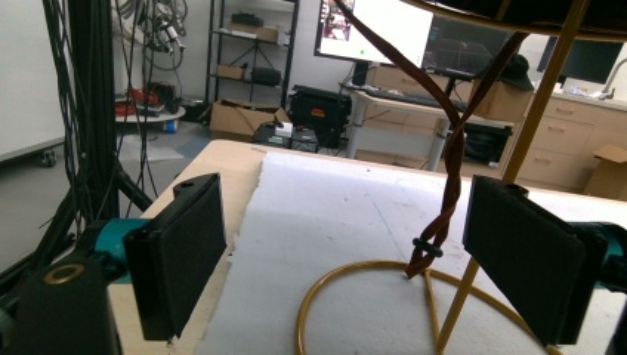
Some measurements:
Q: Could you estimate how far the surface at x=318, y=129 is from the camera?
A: Approximately 287.1 cm
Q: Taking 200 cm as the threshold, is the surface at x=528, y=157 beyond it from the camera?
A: Yes
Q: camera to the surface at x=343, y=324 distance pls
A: Approximately 20.1 cm
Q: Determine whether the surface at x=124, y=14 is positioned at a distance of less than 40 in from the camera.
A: No
